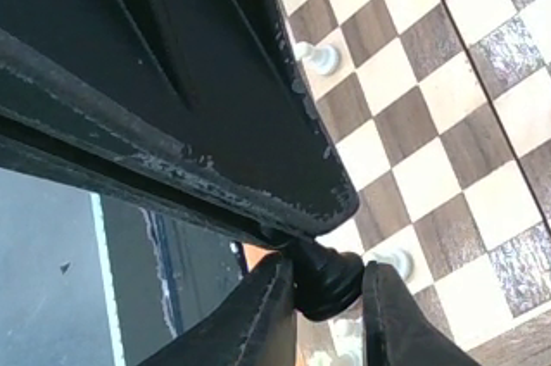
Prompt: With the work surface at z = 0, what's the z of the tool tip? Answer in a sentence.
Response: The drop is 0.193 meters.

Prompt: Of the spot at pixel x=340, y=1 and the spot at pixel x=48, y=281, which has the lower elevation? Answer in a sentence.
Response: The spot at pixel x=48, y=281 is lower.

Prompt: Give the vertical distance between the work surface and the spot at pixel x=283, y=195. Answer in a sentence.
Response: It's 0.216 meters up.

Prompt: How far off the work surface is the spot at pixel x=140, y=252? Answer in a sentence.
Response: Its height is 0.000 meters.

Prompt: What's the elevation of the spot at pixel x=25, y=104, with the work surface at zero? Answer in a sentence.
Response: Its height is 0.258 meters.

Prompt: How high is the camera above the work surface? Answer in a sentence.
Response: The camera is at 0.307 meters.

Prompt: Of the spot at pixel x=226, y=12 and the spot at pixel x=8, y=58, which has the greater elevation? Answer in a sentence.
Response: It's the spot at pixel x=8, y=58.

